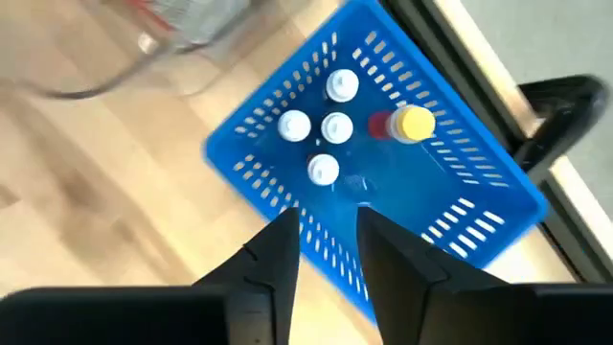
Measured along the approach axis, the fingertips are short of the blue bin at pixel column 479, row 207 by 8.9 cm.
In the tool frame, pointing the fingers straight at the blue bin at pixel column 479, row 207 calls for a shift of 10.5 cm to the right and 3.9 cm down.
